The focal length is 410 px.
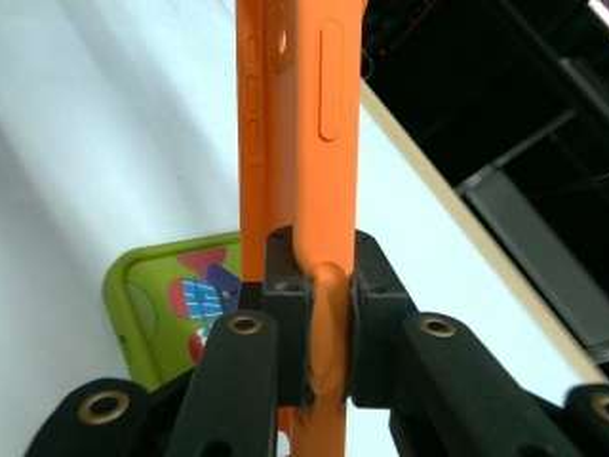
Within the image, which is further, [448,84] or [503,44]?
[448,84]

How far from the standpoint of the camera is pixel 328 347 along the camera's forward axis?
0.255 ft

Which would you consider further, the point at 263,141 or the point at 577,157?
the point at 577,157

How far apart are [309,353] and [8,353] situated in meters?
0.113

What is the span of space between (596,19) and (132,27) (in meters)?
1.259

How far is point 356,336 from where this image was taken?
75 mm

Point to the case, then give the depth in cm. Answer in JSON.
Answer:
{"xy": [297, 143], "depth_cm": 7.3}

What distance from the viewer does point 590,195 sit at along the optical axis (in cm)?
140.4

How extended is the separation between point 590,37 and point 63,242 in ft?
4.511

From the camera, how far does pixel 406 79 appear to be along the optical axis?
155.0cm

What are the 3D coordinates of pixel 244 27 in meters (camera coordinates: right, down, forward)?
(-0.017, -0.058, 0.118)

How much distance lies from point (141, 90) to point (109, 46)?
0.113 ft

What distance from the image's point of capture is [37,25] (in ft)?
0.685

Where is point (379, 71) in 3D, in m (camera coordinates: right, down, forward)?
(0.297, -0.625, 1.668)

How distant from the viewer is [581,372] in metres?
0.416

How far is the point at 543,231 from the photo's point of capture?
1.535 meters

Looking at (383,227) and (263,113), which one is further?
(383,227)

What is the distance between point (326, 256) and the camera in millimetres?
78
